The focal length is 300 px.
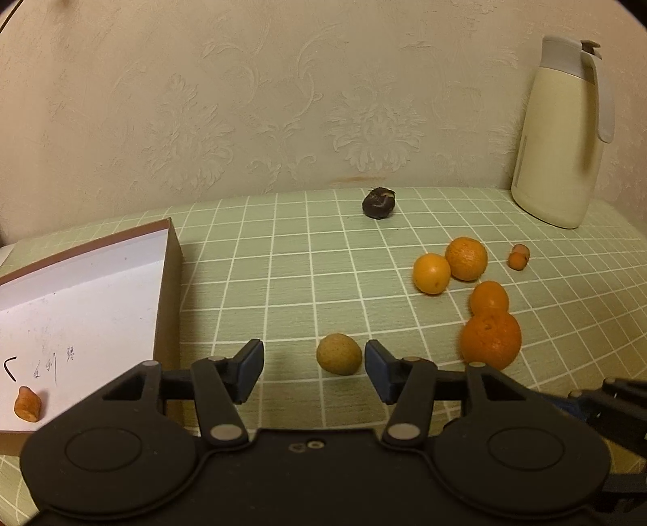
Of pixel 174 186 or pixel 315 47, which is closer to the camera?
pixel 315 47

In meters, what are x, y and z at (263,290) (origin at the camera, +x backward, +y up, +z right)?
(-0.251, -0.013, -0.047)

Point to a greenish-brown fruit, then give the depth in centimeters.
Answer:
[339, 353], 17.4 centimeters

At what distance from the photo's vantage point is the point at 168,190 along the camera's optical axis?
0.396m

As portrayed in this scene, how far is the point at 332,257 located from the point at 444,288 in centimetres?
10.7

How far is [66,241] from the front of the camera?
331 millimetres

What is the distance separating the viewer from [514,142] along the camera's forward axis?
1.239 feet

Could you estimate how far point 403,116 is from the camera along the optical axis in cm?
36.0

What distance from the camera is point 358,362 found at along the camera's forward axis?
179mm

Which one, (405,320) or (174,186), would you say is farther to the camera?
(174,186)

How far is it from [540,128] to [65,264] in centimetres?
59.5

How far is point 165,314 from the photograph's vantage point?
182 mm

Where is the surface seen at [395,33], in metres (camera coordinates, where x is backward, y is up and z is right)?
(-0.285, 0.310, 0.099)

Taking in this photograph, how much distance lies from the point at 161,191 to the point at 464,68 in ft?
1.561

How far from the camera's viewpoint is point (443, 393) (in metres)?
0.090

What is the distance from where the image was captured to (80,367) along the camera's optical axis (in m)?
0.179

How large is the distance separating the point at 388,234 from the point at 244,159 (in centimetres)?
22.3

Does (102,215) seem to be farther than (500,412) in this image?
Yes

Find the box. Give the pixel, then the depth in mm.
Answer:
(167,291), 201 mm
